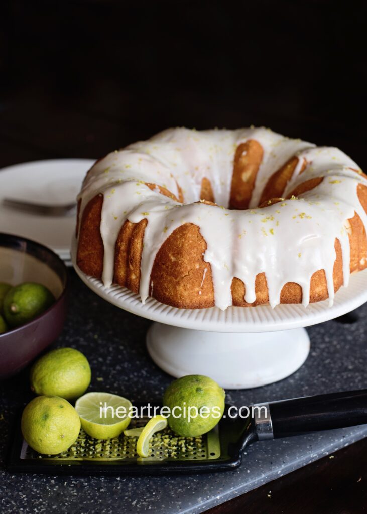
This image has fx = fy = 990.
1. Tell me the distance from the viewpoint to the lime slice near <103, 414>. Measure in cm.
80.5 cm
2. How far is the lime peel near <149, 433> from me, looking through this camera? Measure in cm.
78.0 cm
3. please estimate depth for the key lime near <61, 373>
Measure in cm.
82.5 cm
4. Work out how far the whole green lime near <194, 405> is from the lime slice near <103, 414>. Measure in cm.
7.8 cm
